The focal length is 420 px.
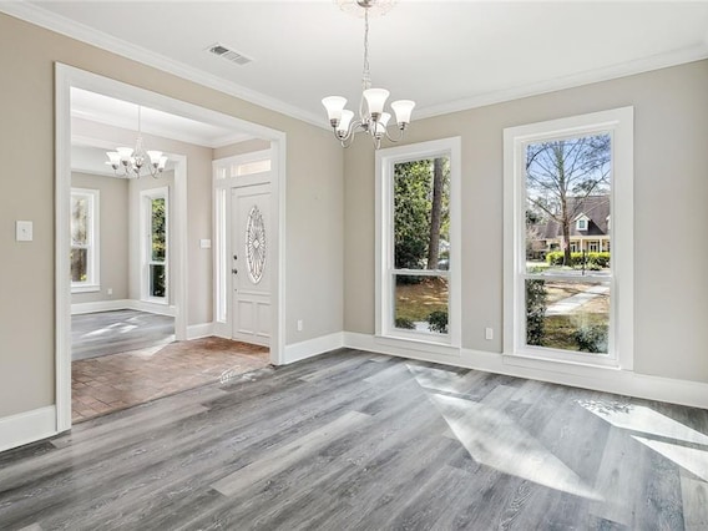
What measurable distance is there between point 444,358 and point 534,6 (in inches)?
135

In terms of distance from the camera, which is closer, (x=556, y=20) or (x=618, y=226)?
(x=556, y=20)

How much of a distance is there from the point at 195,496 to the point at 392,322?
339cm

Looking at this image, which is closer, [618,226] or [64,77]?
[64,77]

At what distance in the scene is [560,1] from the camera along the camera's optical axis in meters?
2.69

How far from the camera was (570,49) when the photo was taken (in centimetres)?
332

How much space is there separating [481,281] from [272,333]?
2406mm

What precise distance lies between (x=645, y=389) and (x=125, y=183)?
984cm

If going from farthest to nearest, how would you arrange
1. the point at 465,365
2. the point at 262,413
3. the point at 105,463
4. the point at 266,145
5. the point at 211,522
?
the point at 266,145 > the point at 465,365 > the point at 262,413 > the point at 105,463 > the point at 211,522

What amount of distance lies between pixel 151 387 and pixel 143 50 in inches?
116

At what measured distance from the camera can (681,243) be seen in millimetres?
3373

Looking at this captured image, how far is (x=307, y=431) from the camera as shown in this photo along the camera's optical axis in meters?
3.03

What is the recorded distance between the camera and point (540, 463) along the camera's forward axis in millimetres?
2506

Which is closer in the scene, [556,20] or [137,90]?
[556,20]

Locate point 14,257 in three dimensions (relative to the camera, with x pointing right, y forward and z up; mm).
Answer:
(-2234, 2885, 53)

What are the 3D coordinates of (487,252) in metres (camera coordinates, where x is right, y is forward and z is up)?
(1.42, 4.42, 0.14)

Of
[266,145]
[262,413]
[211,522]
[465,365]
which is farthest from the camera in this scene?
[266,145]

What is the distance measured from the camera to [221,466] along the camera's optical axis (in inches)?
101

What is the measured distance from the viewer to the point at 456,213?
4.63 m

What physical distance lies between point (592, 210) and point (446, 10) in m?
2.29

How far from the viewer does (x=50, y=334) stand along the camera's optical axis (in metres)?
3.04

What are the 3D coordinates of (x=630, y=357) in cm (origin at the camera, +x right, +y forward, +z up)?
(242, 362, -80)

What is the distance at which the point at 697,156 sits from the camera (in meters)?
3.30
